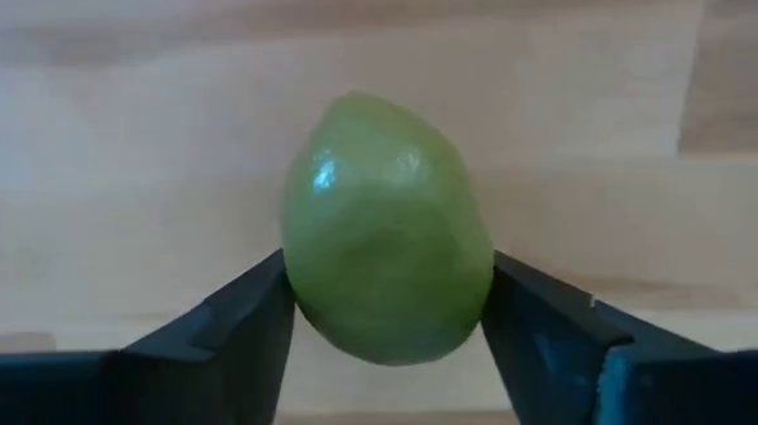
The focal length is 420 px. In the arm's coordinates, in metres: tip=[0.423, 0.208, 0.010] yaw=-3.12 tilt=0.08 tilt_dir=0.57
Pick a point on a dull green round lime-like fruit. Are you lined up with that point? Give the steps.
Dull green round lime-like fruit: pixel (389, 255)
Going straight down, the gripper lands at: (394, 265)
Gap right in the picture ≈ -0.002 m
Gap up in the picture ≈ 0.016 m
Picture right, in the arm's axes = (cos(yaw), sin(yaw)) = (cos(-3.12), sin(-3.12)) = (-1.000, -0.022)
Picture up, in the arm's axes = (-sin(yaw), cos(yaw)) = (0.022, -1.000)
Move = gap right × picture right + gap up × picture up = -0.002 × (-1.000, -0.022) + 0.016 × (0.022, -1.000) = (0.002, -0.016) m
Target = tip + move = (0.423, 0.208) + (0.002, -0.016) = (0.425, 0.192) m
Distance to move = √(0.002² + (-0.016)²) = 0.016 m
Lined up (within 0.02 m)? 0.016 < 0.02, so yes
